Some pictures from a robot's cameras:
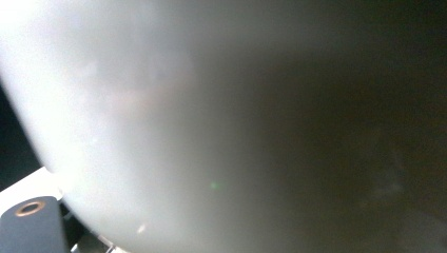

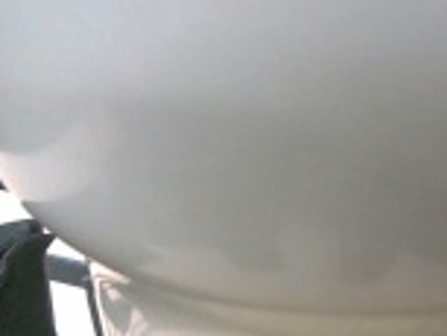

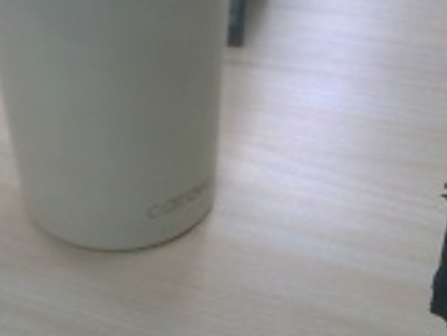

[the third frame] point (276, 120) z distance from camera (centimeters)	29.6
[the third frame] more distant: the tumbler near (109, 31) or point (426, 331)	point (426, 331)
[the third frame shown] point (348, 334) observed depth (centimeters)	19.9
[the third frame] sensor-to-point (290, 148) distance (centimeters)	27.8
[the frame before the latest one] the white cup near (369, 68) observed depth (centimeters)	4.4
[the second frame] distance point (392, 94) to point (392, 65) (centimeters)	0.2
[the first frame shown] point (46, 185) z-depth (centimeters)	42.3
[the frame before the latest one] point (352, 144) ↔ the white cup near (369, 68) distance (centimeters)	0.6
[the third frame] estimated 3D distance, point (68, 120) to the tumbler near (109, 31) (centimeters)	3.4
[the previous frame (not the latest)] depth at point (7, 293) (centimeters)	7.6
